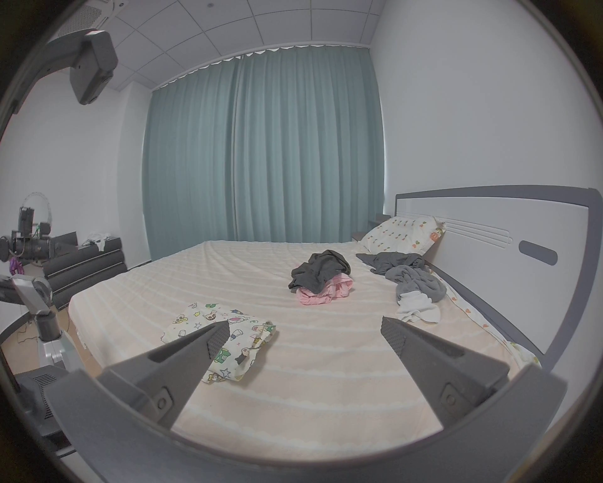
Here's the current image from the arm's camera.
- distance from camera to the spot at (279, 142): 158.4 centimetres.
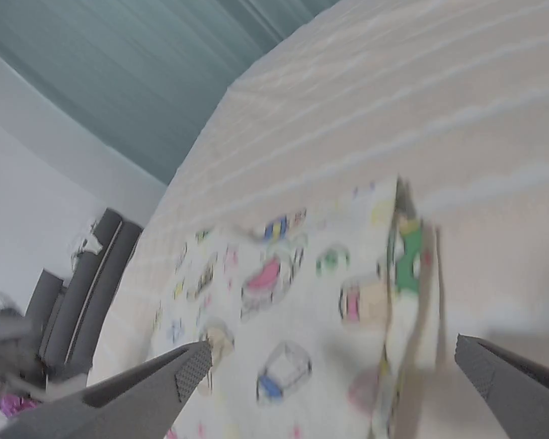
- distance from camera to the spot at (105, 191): 196.2 centimetres.
